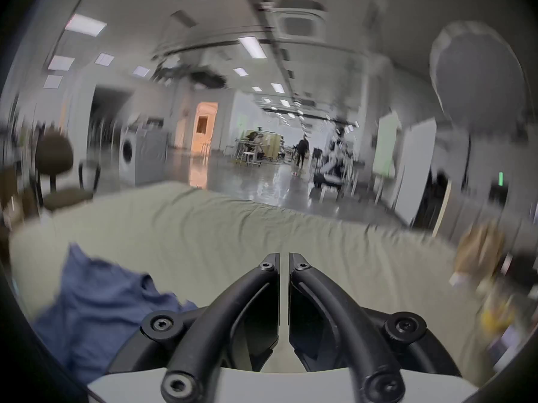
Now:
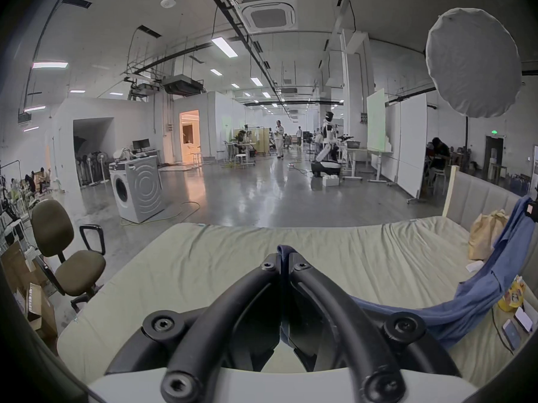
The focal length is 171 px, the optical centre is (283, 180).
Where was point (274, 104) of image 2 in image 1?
[291, 114]
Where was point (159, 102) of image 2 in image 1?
[181, 87]
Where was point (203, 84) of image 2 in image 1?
[226, 80]
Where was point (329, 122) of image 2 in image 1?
[339, 137]
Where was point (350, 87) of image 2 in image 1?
[367, 110]
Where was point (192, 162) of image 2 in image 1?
[200, 151]
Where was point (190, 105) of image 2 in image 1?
[210, 98]
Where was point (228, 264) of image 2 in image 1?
[206, 217]
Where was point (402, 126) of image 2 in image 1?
[408, 152]
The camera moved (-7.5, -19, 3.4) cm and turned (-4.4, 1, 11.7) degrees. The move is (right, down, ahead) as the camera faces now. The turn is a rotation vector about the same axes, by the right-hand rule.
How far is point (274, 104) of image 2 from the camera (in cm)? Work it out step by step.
Same point in image 1: (291, 114)
Lens distortion: small
Without the rotation = (291, 114) rotated by (4.4, -1, -11.7) degrees = (273, 99)
Parallax in y = 99 − 104 = -5 px, too small to triangulate
Depth ≈ 665.8 cm
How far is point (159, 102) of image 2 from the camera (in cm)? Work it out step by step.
Same point in image 1: (181, 87)
Lens distortion: too large to triangulate
Depth ≈ 523.1 cm
